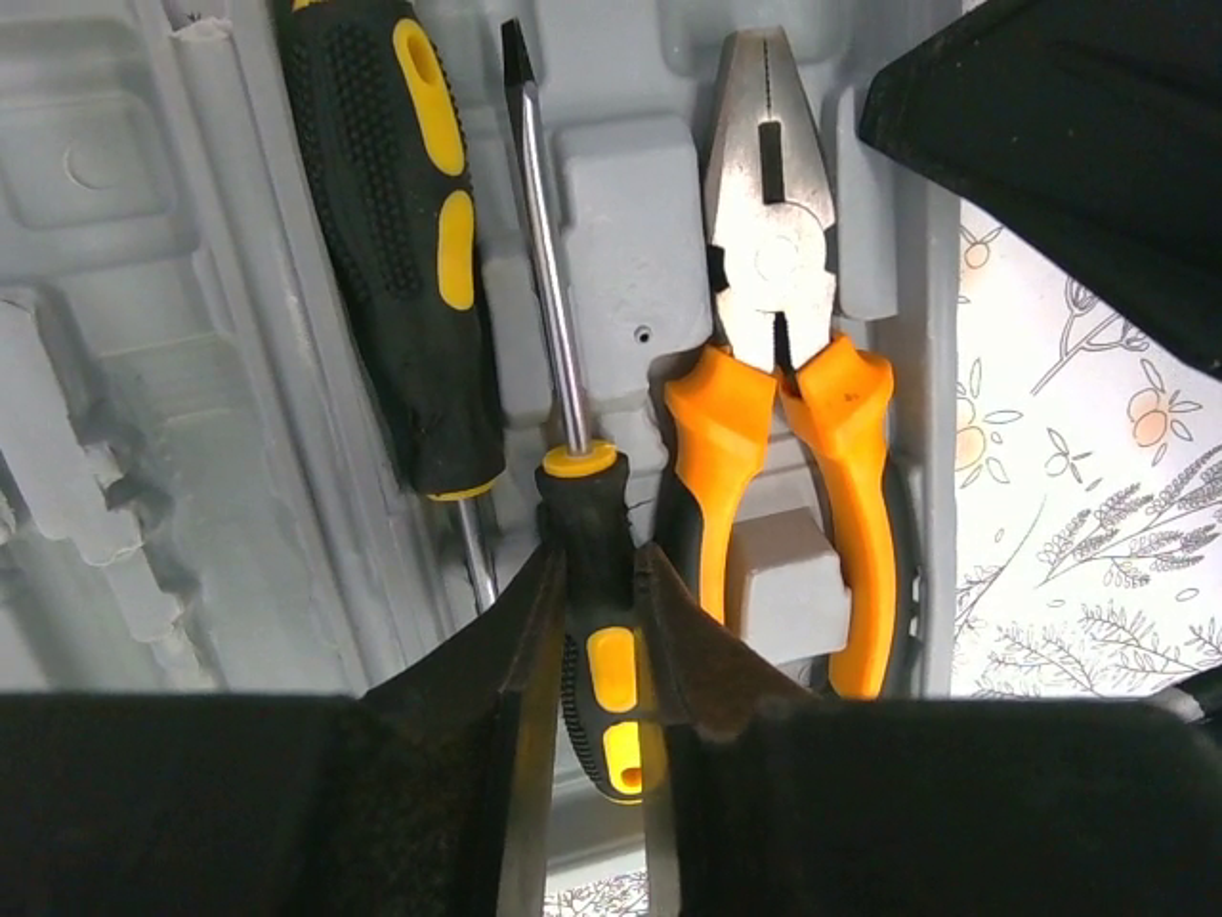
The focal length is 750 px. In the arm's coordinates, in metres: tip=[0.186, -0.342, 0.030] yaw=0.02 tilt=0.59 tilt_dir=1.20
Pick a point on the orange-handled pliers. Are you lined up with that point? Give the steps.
Orange-handled pliers: at (770, 209)
Where the gripper would land: (596, 561)
Offset right in the picture ≈ 0.030 m
Offset up in the picture ≈ 0.066 m
Picture right, in the arm's axes = (cos(yaw), sin(yaw)) = (cos(0.02), sin(0.02)) = (1.000, 0.020)
Picture up, in the arm's axes = (-sin(yaw), cos(yaw)) = (-0.020, 1.000)
Move = offset right * picture right + offset up * picture up = 0.030 * (1.000, 0.020) + 0.066 * (-0.020, 1.000) = (0.029, 0.067) m
Target = tip + move = (0.186, -0.342) + (0.029, 0.067) = (0.215, -0.275) m
Length of the move = sqrt(0.029^2 + 0.067^2) = 0.073 m
Lined up (within 0.02 m)? 0.073 >= 0.02, so no
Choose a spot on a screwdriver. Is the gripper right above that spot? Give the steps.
Screwdriver: at (379, 132)
Where the gripper would land: (596, 561)
Offset right in the picture ≈ -0.034 m
Offset up in the picture ≈ 0.078 m
Picture right, in the arm's axes = (cos(yaw), sin(yaw)) = (cos(0.02), sin(0.02)) = (1.000, 0.020)
Picture up, in the arm's axes = (-sin(yaw), cos(yaw)) = (-0.020, 1.000)
Move = offset right * picture right + offset up * picture up = -0.034 * (1.000, 0.020) + 0.078 * (-0.020, 1.000) = (-0.036, 0.077) m
Target = tip + move = (0.186, -0.342) + (-0.036, 0.077) = (0.150, -0.265) m
Length of the move = sqrt((-0.036)^2 + 0.077^2) = 0.085 m
Lined up (within 0.02 m)? 0.085 >= 0.02, so no
